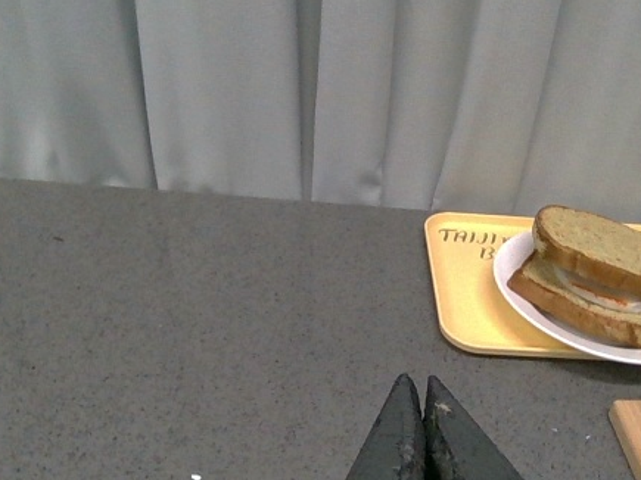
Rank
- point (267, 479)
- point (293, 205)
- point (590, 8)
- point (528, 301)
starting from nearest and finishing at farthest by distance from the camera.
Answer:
point (267, 479) < point (528, 301) < point (590, 8) < point (293, 205)

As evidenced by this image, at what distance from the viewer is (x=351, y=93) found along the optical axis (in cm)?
63.0

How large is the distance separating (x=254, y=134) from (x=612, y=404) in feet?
1.492

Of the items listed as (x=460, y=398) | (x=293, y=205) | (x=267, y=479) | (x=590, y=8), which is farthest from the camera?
(x=293, y=205)

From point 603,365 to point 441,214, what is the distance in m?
0.254

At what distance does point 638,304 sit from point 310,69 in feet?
1.310

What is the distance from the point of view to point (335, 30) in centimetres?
59.4

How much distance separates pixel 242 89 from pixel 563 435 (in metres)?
0.463

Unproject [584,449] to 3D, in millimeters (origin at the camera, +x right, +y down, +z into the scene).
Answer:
(188, 150, 398)

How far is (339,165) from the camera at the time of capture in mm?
677

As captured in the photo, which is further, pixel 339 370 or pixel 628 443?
pixel 339 370

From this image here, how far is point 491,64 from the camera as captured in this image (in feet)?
1.934

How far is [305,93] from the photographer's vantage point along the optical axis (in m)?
0.660

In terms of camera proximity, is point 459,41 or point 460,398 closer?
point 460,398

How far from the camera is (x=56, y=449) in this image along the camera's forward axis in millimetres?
392

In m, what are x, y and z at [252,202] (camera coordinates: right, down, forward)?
(-0.079, -0.043, 0.705)

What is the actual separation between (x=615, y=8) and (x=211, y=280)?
46.5 cm

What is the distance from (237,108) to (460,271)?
0.297m

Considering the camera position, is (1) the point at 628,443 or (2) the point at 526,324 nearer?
(1) the point at 628,443

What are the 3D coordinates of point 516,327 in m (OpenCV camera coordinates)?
(0.176, 0.079, 0.515)

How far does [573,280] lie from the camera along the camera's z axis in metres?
0.489

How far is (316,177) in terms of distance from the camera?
27.07 inches

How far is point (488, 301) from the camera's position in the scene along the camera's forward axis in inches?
21.55
